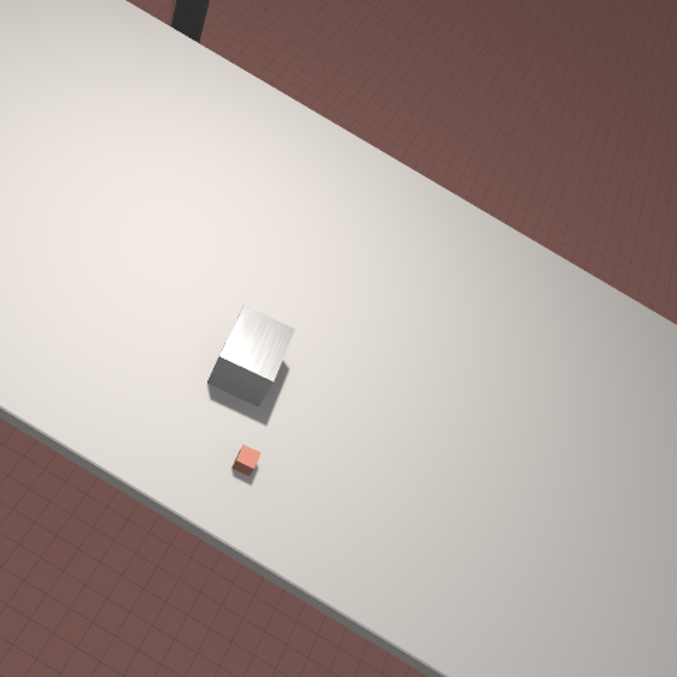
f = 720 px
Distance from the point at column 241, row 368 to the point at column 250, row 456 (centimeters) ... 10.7 cm
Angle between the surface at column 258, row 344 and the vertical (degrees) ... 90°
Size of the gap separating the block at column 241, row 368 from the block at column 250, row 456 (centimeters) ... 7.2 cm
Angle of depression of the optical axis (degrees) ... 50°
